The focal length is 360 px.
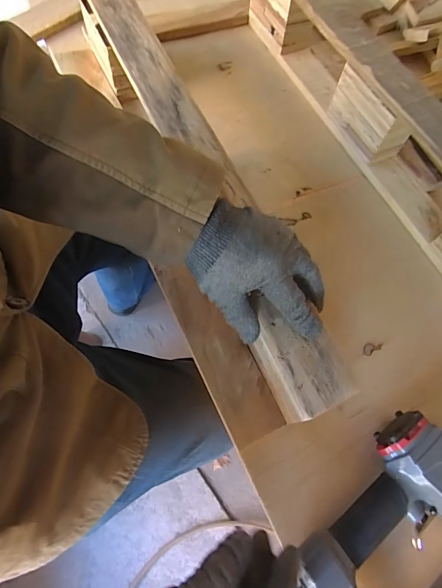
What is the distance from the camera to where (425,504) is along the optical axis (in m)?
0.349

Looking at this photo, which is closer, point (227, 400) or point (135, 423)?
point (227, 400)

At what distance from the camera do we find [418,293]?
0.466 metres

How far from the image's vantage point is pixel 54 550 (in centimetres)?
40.1

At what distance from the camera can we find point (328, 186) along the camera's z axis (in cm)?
52.9

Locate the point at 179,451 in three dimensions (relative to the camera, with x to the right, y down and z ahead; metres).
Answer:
(-0.051, 0.204, 0.473)

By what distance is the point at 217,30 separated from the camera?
64.6cm

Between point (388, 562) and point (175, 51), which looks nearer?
point (388, 562)

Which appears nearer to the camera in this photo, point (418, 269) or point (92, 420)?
point (92, 420)

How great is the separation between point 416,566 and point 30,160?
0.510 m

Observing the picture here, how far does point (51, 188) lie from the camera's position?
29.4 cm

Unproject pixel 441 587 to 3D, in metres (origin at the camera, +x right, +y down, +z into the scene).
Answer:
(0.212, 0.280, 0.333)

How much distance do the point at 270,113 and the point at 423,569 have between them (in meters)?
0.623

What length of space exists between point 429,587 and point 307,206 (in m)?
0.453

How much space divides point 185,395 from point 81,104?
36.0 cm

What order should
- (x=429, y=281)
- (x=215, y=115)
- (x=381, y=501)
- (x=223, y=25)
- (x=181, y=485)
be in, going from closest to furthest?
(x=381, y=501) < (x=429, y=281) < (x=215, y=115) < (x=223, y=25) < (x=181, y=485)

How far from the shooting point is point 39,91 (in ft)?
0.881

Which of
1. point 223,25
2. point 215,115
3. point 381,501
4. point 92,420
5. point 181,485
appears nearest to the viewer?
point 381,501

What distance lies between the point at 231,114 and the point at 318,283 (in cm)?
37.5

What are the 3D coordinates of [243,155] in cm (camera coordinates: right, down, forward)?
(3.8, -21.4, 54.0)

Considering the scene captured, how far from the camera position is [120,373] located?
49.5cm

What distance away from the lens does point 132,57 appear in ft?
1.505

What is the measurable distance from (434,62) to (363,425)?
639 mm
